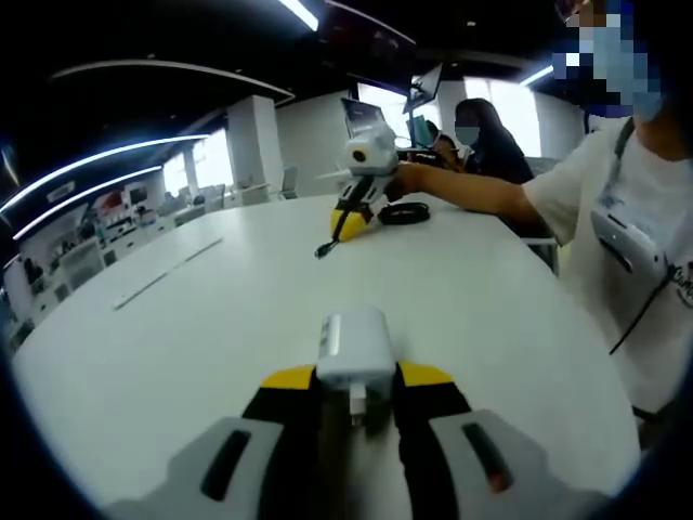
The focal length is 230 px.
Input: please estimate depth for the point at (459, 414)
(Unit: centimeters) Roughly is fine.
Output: ~6 cm.
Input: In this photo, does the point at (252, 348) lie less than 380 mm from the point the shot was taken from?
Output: Yes.
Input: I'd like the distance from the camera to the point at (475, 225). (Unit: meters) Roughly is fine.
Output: ~0.34 m.
